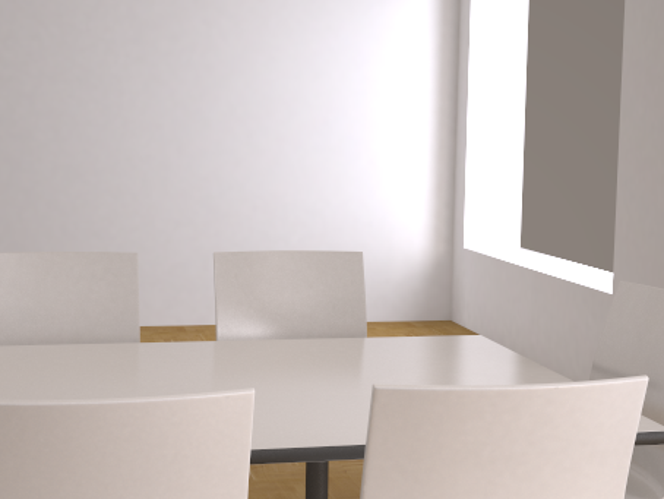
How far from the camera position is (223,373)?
315cm

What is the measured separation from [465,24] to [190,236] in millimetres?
2266

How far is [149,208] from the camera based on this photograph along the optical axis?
832 cm

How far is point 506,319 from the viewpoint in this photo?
7765 millimetres

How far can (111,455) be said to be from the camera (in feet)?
6.38

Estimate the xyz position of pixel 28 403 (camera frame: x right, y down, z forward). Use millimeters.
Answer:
(-435, 221, 1882)

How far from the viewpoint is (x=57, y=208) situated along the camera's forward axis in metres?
8.20

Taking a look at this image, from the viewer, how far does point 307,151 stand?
851 centimetres

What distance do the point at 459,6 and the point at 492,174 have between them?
114 cm

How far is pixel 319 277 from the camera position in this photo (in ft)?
13.4

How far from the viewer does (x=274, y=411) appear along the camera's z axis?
2747mm

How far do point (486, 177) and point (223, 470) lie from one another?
668 cm

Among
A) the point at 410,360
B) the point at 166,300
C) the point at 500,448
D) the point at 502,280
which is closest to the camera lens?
the point at 500,448

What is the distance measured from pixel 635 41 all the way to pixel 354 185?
2890 millimetres

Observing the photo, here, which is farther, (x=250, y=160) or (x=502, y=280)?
(x=250, y=160)

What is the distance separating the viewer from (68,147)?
8.17m

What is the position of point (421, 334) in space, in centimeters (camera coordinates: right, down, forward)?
(57, 54, 823)

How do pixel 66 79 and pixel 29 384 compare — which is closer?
pixel 29 384

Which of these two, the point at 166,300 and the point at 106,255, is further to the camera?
the point at 166,300

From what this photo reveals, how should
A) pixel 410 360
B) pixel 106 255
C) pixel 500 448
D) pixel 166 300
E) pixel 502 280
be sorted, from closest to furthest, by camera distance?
pixel 500 448 < pixel 410 360 < pixel 106 255 < pixel 502 280 < pixel 166 300

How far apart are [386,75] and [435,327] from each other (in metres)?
1.69

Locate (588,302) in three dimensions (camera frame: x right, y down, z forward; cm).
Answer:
(132, 27, 659)

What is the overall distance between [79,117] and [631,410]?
6463 mm
